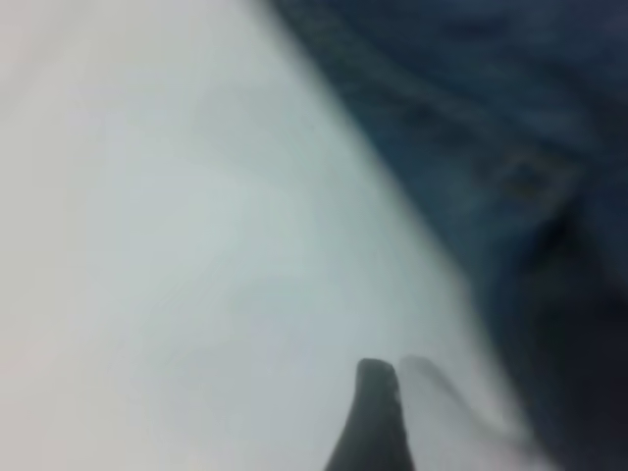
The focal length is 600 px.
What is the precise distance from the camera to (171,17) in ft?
0.764

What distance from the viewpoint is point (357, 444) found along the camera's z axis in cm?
9.2

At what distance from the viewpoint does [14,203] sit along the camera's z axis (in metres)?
0.241

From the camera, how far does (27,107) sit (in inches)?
9.83

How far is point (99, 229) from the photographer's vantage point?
8.89 inches

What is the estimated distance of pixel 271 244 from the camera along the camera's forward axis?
0.653 ft

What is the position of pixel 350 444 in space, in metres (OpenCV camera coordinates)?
(0.006, 0.031, 0.092)

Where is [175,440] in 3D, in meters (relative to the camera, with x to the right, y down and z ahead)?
(-0.044, 0.066, 0.198)

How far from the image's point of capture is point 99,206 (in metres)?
0.228

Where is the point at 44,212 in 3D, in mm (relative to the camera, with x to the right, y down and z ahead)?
(-103, -11, 236)

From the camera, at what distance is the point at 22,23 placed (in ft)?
0.854

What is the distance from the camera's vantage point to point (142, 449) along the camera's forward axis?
20.1cm
